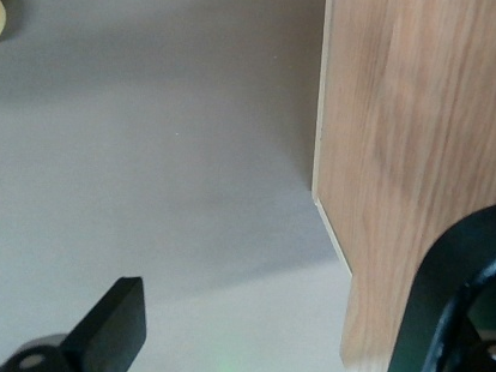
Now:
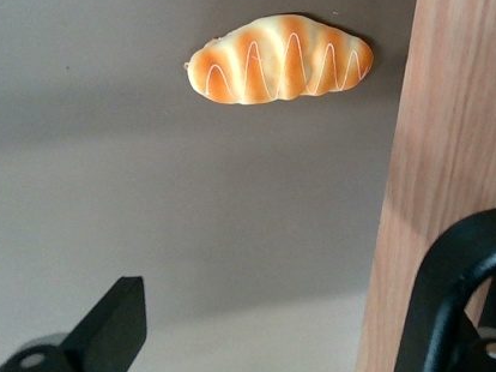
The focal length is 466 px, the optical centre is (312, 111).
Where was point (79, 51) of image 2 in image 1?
out of view
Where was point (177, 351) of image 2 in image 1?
out of view
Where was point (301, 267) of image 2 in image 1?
[24, 252]
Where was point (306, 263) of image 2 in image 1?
[29, 248]
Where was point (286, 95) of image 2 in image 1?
out of view
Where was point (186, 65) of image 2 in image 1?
out of view
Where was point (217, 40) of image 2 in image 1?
out of view
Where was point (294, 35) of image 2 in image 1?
out of view
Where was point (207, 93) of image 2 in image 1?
out of view
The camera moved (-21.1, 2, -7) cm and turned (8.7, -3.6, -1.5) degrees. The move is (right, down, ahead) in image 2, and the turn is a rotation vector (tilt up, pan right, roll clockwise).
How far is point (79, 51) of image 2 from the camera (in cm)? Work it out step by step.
Match in image 1: out of view, so can't triangulate
Estimated depth ≈ 32.2 cm
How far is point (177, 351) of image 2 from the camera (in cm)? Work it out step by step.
Match in image 1: out of view, so can't triangulate
Estimated depth ≈ 46.0 cm
